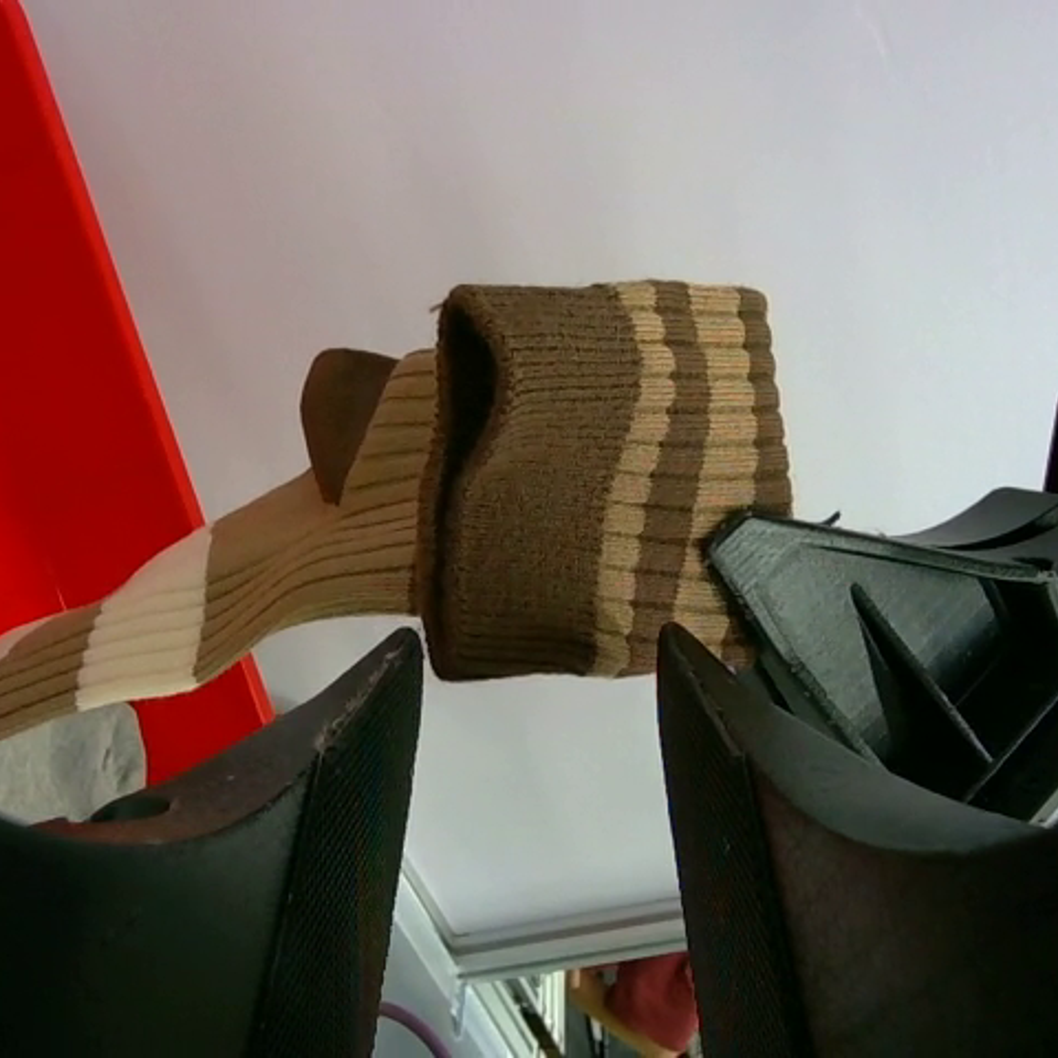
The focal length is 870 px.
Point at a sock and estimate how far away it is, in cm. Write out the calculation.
Position in the image: (611, 413)
Opposite edges: (599, 285), (606, 676)
Size in the image = √((606 - 599)² + (676 - 285)²) = 391 px
Physical size ≈ 6.7 cm
Distance from the camera = focal length × physical size / size in the image = 870 × 6.7 / 391 = 14.9 cm
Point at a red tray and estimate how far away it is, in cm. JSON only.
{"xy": [5, 474], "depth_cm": 39.0}
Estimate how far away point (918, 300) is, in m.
0.461
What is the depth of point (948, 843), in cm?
6.2
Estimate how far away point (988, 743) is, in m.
0.183
